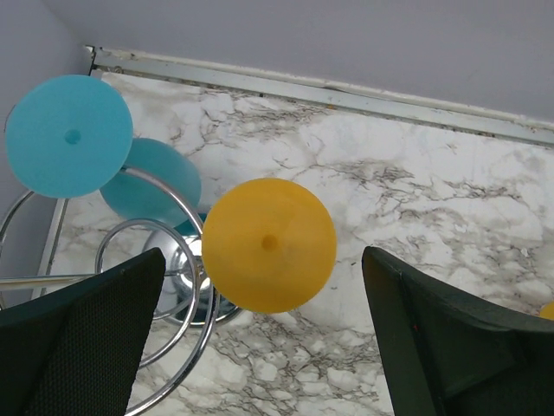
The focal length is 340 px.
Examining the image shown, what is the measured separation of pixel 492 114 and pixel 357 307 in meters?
0.319

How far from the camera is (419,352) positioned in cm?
9.3

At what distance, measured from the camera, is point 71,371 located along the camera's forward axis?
81 mm

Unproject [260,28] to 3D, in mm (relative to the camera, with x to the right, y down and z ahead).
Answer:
(-22, -211, 386)

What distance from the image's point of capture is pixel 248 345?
1.355 feet

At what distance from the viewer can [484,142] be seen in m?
0.449

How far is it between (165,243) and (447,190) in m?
0.364

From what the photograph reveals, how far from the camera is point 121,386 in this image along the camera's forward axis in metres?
0.107

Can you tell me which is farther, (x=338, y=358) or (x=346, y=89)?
(x=346, y=89)

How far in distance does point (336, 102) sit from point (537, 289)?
13.80 inches

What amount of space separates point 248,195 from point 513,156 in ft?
1.381

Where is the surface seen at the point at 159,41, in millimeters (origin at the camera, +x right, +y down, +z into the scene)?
(-160, -227, 447)

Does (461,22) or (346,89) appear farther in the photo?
(346,89)

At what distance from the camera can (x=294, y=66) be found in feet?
1.475

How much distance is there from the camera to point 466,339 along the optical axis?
7.0 centimetres

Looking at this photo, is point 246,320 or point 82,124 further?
point 246,320

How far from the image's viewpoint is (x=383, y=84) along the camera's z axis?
45.0 cm
